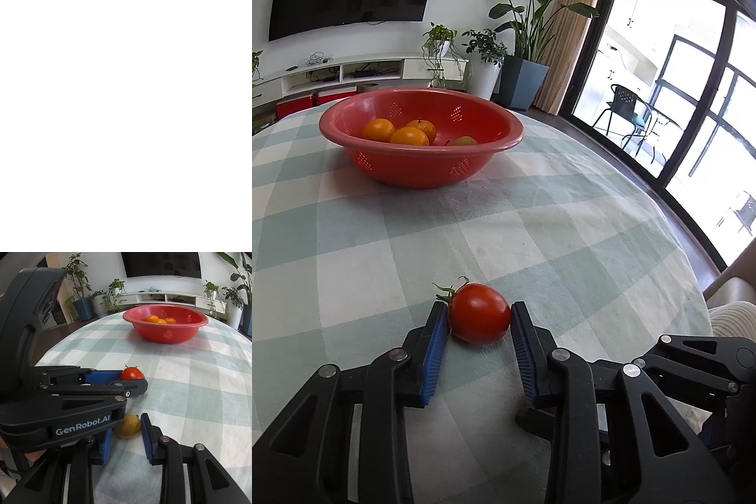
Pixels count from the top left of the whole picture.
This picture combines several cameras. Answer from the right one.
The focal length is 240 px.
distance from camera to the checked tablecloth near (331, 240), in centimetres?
The camera is 13.3 centimetres from the checked tablecloth near (331, 240).

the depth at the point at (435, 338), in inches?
I'd say 3.5 inches.

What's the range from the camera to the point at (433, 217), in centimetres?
About 17.5 centimetres from the camera.

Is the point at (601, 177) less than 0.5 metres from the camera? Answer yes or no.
yes

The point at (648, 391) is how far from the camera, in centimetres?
5.7 centimetres, roughly.

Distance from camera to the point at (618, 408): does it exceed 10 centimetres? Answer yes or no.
no

